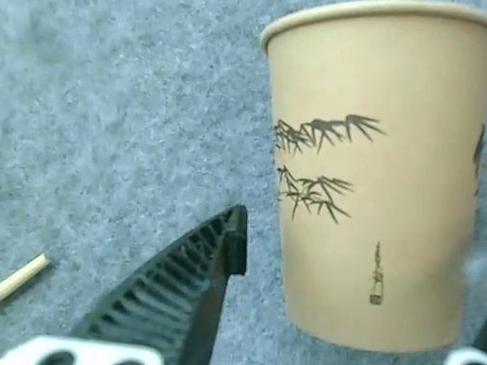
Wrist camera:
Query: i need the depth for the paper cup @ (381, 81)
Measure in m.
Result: 0.103 metres
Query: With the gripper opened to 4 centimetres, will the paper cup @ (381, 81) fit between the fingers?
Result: no
